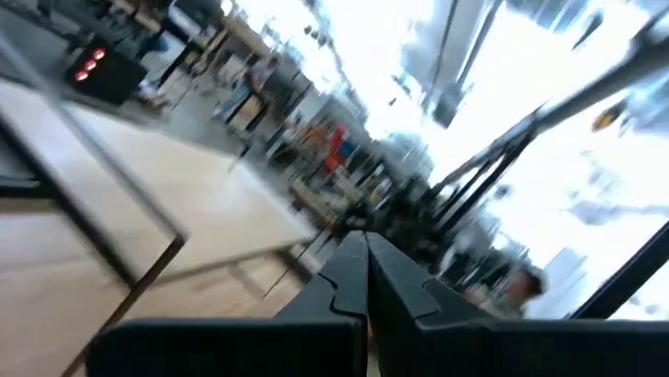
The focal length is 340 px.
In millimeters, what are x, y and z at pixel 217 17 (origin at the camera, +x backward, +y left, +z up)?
(-3870, 1334, 1942)

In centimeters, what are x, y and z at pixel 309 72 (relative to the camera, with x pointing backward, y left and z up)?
(-431.8, 31.4, 146.9)

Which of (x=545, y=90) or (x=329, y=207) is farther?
(x=545, y=90)

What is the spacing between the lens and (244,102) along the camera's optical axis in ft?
15.124

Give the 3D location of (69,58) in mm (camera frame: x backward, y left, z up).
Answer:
(-2935, 2287, 1122)

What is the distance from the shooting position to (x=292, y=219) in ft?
1.834

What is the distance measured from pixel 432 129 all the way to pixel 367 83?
99.2 centimetres

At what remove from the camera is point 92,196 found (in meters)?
0.224

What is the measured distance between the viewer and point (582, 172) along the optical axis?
8.600 feet

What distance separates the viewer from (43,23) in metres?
2.687

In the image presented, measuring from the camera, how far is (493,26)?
2.534 metres

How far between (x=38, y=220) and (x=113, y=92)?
326.3 cm

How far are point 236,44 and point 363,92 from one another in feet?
5.983

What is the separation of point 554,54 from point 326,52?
261.7cm

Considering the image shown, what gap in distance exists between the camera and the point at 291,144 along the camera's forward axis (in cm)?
443.6

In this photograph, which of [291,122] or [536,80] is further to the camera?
[291,122]

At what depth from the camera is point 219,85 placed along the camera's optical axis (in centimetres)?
463.1

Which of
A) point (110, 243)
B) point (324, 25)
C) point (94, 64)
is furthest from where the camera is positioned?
point (324, 25)

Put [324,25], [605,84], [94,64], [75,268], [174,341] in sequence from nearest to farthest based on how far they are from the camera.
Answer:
[174,341] → [75,268] → [605,84] → [94,64] → [324,25]

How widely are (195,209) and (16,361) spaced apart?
0.556 feet

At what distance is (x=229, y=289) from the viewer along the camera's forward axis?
54.4 cm

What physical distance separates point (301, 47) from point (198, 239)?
14.500ft

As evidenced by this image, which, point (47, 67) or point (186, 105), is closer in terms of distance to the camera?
point (47, 67)
